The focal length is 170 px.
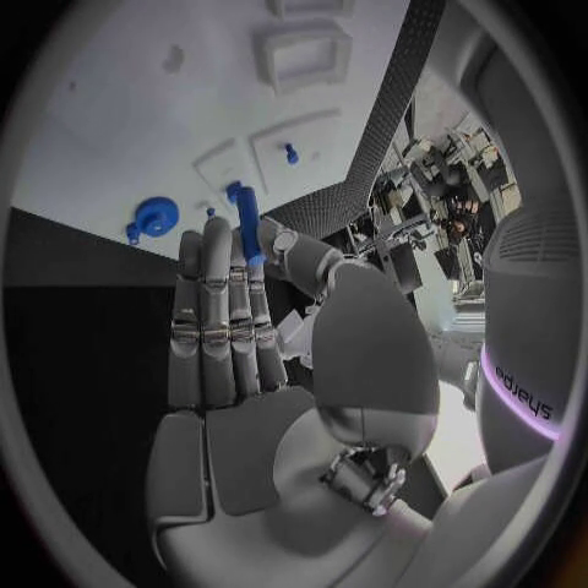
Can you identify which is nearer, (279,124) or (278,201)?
(279,124)

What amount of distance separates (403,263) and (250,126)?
1371 millimetres

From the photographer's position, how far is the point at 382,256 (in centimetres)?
109.7

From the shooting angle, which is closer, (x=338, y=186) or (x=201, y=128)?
(x=201, y=128)

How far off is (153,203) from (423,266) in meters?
4.040

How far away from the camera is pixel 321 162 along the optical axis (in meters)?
0.227

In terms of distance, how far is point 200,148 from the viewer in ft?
0.423

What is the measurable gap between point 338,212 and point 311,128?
0.327m

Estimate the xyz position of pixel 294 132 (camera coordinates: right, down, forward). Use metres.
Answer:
(0.006, -0.150, 0.158)

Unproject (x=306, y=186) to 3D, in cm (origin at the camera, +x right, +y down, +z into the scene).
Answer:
(3.2, -15.8, 28.0)

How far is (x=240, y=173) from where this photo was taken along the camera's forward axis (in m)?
0.185

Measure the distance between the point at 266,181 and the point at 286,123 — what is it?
0.288ft

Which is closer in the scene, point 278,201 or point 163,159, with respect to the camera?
point 163,159

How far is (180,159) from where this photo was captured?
4.99 inches

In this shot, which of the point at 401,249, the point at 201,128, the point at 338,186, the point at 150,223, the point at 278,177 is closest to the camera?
the point at 201,128

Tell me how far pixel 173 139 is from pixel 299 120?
0.429ft

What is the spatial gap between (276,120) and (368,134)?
0.526 ft

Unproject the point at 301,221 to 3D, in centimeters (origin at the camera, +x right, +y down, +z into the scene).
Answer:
(3.2, -15.3, 42.1)

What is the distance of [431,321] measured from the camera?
2.945 m

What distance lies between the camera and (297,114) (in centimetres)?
13.8

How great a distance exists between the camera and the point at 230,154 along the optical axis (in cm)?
15.3

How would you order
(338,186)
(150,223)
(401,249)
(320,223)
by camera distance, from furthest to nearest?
(401,249)
(320,223)
(338,186)
(150,223)

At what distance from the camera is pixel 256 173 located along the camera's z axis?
200 millimetres
